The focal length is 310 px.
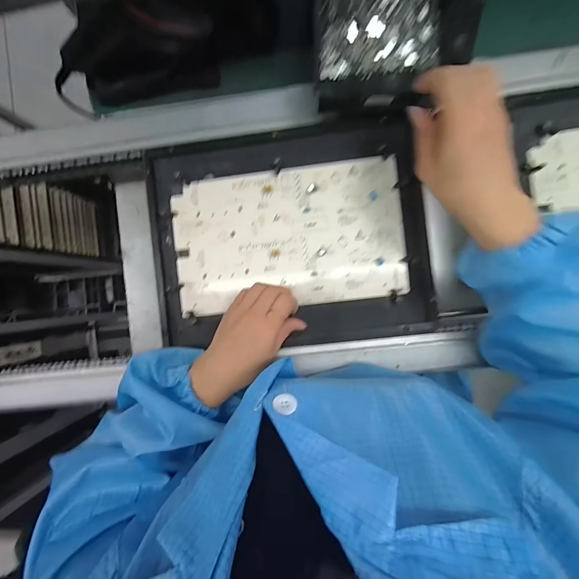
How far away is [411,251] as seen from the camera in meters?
0.380

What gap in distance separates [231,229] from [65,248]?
0.679 m

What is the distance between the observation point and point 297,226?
0.393m

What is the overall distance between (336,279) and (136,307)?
350 millimetres

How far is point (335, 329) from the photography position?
392 mm

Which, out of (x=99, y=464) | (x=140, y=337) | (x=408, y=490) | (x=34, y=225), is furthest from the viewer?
(x=34, y=225)

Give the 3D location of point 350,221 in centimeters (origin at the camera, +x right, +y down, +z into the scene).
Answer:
(7.7, -8.6, 38.9)

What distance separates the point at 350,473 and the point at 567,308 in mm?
216

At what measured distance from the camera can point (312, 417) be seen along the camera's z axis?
245mm

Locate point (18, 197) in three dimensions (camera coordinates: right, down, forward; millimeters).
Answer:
(-600, -204, 681)

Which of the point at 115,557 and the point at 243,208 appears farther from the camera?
the point at 243,208

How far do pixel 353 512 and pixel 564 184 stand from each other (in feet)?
1.432

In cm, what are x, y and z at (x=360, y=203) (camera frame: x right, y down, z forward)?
(8.9, -10.8, 38.8)

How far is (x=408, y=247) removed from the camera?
38.1cm

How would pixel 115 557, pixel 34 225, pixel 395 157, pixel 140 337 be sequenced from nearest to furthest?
pixel 115 557
pixel 395 157
pixel 140 337
pixel 34 225

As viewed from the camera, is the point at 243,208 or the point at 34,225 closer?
the point at 243,208

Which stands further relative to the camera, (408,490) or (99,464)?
(99,464)

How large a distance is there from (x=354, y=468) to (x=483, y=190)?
247mm

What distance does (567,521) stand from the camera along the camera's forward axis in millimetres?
166

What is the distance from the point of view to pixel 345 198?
389 millimetres

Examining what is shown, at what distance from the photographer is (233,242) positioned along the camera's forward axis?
0.401 metres

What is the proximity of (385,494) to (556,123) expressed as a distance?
44.6cm

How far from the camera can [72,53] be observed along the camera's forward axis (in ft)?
1.109
